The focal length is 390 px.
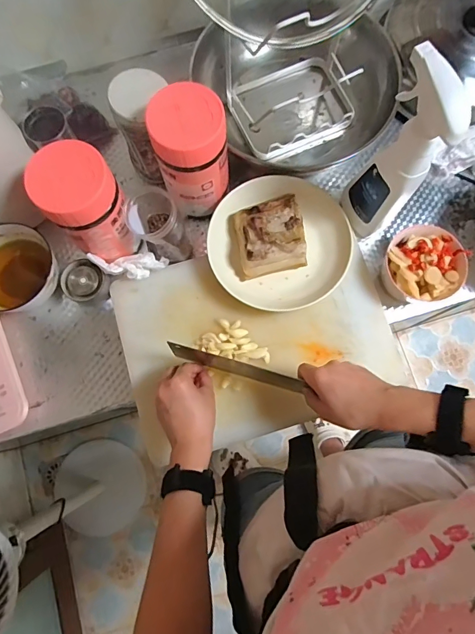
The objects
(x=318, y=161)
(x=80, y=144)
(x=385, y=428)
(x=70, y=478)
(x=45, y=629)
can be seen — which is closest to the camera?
(x=385, y=428)

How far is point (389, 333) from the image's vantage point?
570mm

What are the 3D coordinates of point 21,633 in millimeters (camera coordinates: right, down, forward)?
(-500, 732, 909)

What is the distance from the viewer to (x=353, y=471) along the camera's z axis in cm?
35.1

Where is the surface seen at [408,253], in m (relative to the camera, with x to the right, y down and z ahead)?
(0.239, -0.089, 0.548)

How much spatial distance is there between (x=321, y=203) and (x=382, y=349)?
23.2cm

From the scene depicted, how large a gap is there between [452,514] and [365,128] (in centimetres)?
60.6

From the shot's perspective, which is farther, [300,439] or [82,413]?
[82,413]

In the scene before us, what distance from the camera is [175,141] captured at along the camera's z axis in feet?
1.527

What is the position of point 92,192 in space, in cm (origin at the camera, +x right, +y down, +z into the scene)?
(-17.0, -14.7, 46.2)

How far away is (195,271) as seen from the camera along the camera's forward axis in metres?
0.587

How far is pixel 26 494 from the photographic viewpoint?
1.212 m

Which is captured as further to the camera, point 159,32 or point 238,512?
point 159,32

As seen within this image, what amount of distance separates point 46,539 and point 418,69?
127.8 cm

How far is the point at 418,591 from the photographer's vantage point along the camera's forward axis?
199 mm

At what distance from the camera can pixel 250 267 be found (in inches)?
21.65

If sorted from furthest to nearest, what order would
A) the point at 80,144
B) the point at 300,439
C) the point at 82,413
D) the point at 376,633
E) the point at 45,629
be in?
the point at 45,629 > the point at 82,413 > the point at 300,439 > the point at 80,144 > the point at 376,633

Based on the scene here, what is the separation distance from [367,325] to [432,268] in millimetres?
115

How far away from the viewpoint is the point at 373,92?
636 millimetres

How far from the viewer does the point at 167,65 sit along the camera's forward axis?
2.343 feet

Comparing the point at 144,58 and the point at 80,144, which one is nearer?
the point at 80,144

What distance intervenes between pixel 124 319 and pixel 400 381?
40.8cm

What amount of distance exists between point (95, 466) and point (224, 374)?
91.4 cm
